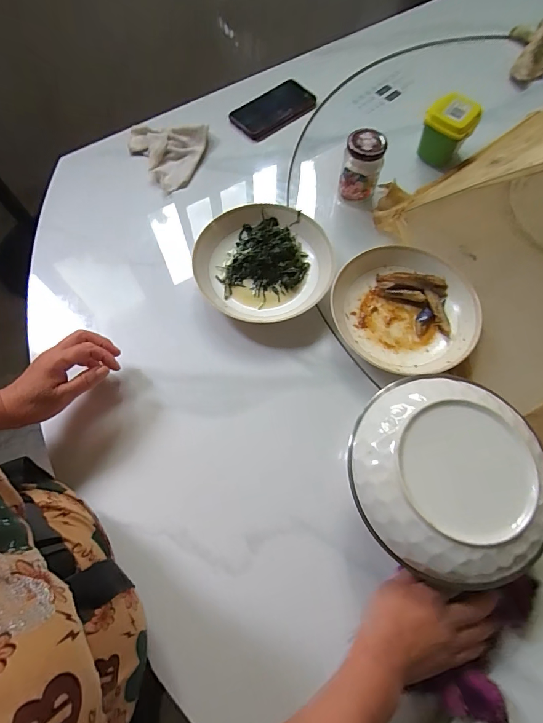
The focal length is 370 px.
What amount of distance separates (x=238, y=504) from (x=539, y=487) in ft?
1.02

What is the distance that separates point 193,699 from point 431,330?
51.0 cm

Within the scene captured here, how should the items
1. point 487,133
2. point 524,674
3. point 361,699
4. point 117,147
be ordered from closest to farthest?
point 361,699 < point 524,674 < point 117,147 < point 487,133

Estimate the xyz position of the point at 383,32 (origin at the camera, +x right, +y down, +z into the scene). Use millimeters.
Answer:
(258, -760, 854)

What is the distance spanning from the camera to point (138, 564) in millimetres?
409

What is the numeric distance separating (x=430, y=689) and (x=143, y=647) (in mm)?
282

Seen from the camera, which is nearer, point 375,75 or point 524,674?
point 524,674

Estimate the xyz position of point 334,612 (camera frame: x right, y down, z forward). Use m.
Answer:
(0.067, 0.266, 0.392)

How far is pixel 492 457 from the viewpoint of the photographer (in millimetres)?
352

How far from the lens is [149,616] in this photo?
15.45 inches

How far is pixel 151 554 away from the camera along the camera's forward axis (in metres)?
0.41

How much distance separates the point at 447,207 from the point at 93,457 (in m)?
0.61

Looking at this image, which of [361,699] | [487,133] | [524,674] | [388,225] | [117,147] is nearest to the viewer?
[361,699]

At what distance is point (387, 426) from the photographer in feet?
1.24

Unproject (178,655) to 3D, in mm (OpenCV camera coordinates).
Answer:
(-97, 306, 384)

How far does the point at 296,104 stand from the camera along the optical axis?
0.71 meters

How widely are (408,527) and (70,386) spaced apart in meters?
0.37

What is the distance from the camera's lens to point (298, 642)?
38.7 centimetres

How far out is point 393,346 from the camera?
0.51 m

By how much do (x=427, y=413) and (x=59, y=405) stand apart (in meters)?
0.39

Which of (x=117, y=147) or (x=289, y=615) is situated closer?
(x=289, y=615)

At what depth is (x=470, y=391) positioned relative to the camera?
1.299ft

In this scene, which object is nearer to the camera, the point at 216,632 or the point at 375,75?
the point at 216,632
